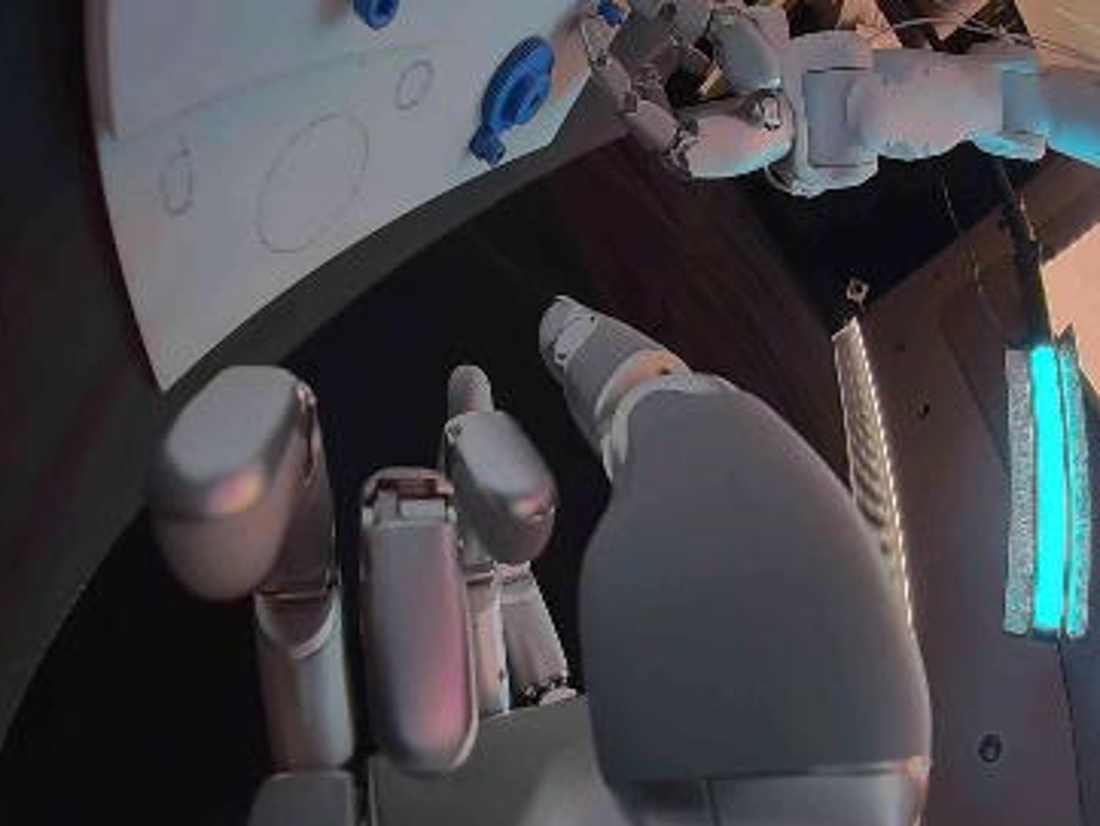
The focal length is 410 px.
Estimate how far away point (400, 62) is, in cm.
14.1
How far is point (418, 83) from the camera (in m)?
0.161
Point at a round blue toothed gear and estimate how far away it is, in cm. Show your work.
Position in the image: (519, 83)
Edge pixels: (482, 160), (542, 40)
Size in the image = √((542 − 482)² + (160 − 40)²) = 134 px
True size ≈ 7.8 cm
Distance = focal length × true size ÷ size in the image = 410 × 7.8 ÷ 134 = 23.9 cm
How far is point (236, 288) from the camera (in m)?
0.144
